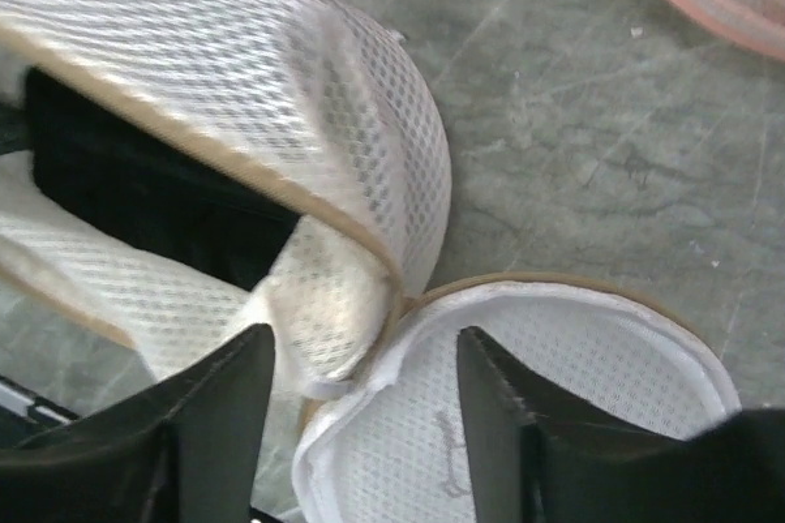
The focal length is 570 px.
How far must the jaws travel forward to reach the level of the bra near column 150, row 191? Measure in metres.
0.080
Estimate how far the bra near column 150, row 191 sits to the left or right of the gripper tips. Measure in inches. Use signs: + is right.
-3.4
